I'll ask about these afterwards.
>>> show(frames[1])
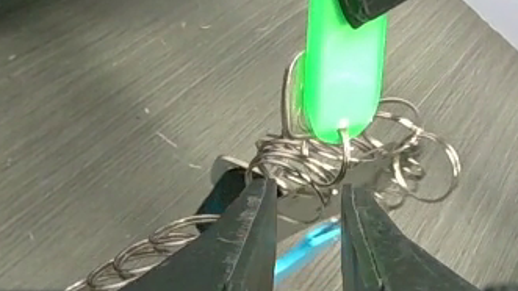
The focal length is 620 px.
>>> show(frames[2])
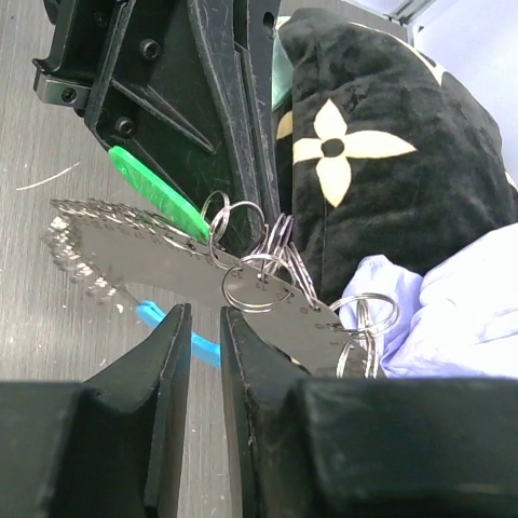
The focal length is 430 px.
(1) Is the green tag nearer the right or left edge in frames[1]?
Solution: Right
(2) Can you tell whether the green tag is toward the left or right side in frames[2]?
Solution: Left
